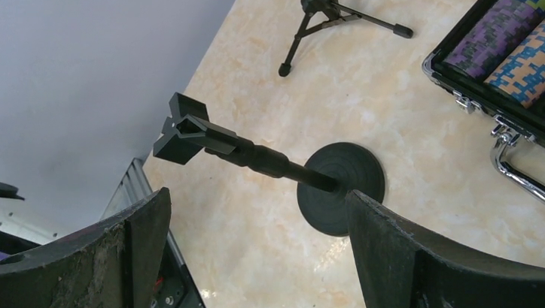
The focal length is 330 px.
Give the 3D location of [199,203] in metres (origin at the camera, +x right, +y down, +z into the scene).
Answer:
(-0.129, 0.086, 0.569)

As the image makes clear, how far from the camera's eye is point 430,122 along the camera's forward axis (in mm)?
336

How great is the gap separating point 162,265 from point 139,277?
506 mm

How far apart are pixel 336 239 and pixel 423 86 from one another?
193 millimetres

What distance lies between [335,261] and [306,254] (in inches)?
1.58

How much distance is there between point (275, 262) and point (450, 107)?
0.896 ft

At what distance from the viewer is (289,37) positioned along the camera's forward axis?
0.53 meters

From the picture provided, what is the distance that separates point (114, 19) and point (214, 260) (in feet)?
1.64

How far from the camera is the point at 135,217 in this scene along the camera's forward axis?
0.11 metres

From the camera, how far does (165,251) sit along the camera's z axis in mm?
581

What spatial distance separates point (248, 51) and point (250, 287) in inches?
15.86

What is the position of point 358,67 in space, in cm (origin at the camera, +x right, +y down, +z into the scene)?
(11.0, -11.0, 41.8)

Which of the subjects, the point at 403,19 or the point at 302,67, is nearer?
the point at 403,19

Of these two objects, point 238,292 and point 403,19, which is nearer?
point 403,19

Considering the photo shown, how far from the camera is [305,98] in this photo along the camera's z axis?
0.47 metres

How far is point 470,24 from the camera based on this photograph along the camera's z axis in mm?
300

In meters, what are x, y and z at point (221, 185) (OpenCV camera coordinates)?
(-0.084, 0.052, 0.540)

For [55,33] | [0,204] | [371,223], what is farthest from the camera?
[55,33]

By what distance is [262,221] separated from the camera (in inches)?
17.94

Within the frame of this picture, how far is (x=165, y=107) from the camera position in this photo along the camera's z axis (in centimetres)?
77.6

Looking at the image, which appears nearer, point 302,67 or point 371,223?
point 371,223

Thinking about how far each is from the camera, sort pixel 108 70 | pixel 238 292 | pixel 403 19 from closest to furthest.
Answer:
pixel 403 19
pixel 238 292
pixel 108 70

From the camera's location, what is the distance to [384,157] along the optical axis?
360mm
